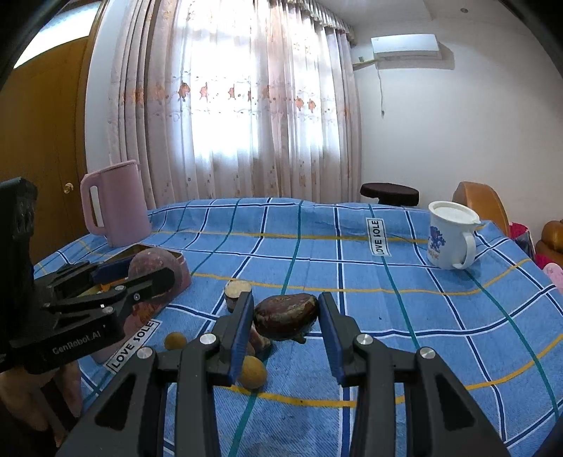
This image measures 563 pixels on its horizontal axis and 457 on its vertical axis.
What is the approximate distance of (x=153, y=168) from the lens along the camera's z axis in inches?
37.88

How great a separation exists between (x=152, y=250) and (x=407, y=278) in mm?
322

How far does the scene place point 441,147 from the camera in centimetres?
165.2

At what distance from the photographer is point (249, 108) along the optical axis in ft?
4.168

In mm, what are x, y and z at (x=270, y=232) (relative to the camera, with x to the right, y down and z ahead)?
(-28, -20, 443)

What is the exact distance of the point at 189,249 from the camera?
0.414 metres

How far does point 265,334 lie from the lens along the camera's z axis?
0.106 meters

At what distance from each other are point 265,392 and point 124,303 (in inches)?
5.06

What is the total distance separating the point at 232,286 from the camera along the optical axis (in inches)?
9.84

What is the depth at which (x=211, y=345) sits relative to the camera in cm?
7.0

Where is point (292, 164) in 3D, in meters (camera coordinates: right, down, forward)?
(0.066, -0.617, 1.637)

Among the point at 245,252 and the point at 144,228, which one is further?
the point at 144,228

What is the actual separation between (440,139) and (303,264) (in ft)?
7.691

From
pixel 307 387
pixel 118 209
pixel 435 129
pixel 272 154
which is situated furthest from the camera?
pixel 435 129

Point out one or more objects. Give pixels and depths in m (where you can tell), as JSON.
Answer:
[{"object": "cut fruit", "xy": [236, 290]}, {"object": "dark brown wrinkled fruit", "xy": [286, 315], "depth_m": 0.102}, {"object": "pink jug", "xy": [114, 204], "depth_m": 0.414}]

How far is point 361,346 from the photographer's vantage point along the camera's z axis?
0.225ft

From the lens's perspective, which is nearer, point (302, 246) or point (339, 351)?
point (339, 351)

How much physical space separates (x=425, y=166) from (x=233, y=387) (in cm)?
250.9
